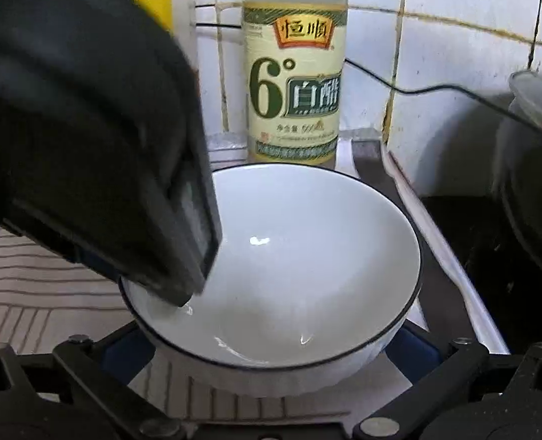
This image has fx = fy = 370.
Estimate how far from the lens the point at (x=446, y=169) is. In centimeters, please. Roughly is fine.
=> Depth: 34 cm.
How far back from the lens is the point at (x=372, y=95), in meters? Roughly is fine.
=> Maybe 0.30 m.
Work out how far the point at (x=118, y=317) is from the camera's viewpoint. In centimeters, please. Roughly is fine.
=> Maybe 17 cm.
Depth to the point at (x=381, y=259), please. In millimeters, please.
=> About 141 mm from the camera.
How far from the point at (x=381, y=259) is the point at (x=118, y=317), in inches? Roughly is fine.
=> They're about 5 in apart.
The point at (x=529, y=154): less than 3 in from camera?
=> no
